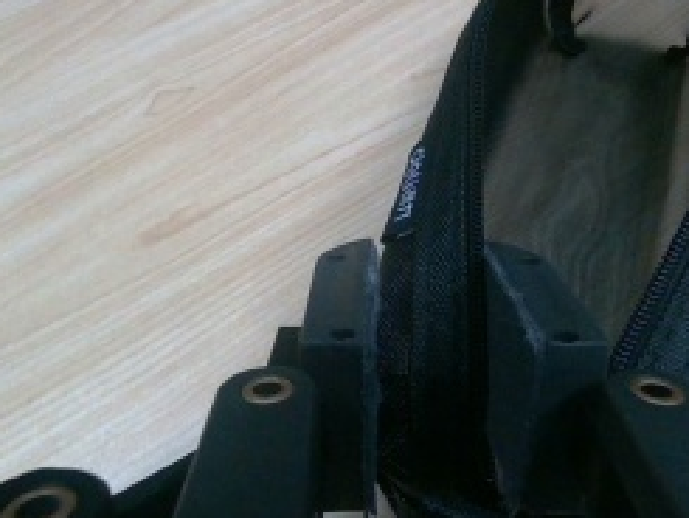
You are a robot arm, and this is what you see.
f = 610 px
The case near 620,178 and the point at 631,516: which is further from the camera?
The case near 620,178
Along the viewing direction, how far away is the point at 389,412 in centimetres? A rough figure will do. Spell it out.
Nine centimetres
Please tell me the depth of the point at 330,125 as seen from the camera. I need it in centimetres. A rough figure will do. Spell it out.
Twenty-two centimetres
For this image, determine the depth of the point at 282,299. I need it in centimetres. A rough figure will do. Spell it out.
Eighteen centimetres
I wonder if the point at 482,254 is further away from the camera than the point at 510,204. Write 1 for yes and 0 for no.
0
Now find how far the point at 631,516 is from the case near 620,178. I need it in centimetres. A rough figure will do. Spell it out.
Sixteen centimetres
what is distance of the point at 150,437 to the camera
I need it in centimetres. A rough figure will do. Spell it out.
Sixteen centimetres
